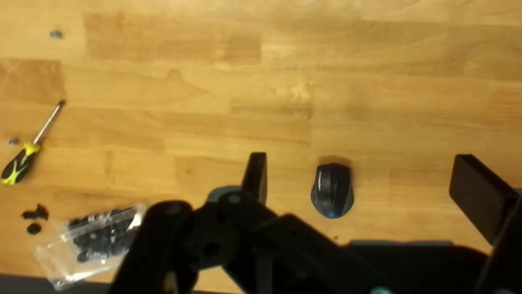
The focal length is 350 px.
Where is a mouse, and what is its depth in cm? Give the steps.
Pixel: (332, 189)
Edges: (332, 163), (332, 218)
Size in pixels = 218 - 163 = 55 px
True size ≈ 8.9 cm
Distance from the camera = focal length × true size / size in pixels = 350 × 8.9 / 55 = 56.6 cm
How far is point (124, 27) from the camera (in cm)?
51.9
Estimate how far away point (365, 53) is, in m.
0.502
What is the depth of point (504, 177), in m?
0.547
